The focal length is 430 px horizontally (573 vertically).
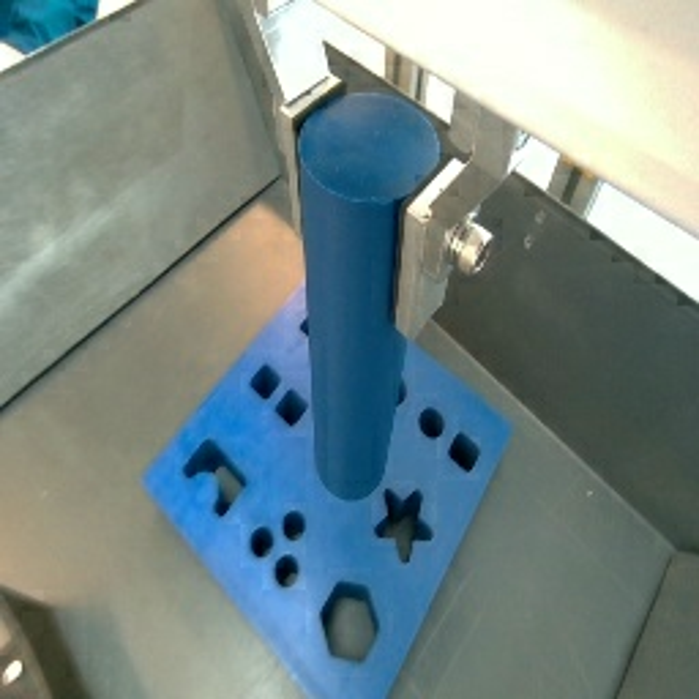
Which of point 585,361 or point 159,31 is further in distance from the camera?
point 159,31

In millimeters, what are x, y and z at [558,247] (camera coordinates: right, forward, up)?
(181, 353, 64)

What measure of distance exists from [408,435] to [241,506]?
0.14 m

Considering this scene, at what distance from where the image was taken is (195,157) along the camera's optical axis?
515 mm

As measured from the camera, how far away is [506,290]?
399mm

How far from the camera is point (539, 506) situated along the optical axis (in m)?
0.39

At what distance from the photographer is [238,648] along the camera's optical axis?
1.118ft

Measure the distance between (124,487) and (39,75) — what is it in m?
0.33

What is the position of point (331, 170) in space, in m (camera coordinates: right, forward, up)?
(-0.003, 0.114, 0.036)

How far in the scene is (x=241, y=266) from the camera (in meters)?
0.51

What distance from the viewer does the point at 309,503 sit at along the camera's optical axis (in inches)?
13.40

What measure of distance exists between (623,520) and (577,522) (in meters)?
0.04

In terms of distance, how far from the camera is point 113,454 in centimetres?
40.8

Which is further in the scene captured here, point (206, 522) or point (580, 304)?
point (580, 304)

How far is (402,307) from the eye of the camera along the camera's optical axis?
0.13 meters

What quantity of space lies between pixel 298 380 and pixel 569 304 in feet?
0.79

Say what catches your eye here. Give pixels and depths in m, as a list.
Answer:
- block (451, 536): 0.330 m

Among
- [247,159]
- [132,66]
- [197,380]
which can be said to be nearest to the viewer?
[197,380]
